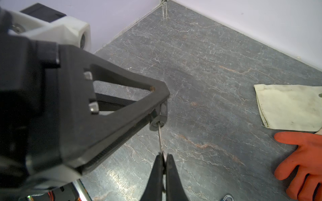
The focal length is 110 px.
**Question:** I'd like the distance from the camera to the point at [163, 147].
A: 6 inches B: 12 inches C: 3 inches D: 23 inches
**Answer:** B

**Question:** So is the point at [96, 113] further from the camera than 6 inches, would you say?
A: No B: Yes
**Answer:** A

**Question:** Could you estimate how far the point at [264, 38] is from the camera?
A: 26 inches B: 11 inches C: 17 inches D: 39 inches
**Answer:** C

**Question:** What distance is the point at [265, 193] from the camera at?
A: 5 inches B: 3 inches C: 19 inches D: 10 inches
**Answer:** D

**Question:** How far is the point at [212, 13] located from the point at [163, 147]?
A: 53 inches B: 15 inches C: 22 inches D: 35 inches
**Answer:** C

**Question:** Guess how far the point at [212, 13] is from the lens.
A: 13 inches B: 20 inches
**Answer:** B

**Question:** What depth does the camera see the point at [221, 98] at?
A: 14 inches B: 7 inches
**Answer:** A

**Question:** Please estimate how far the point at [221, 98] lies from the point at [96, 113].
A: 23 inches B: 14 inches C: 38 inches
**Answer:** B

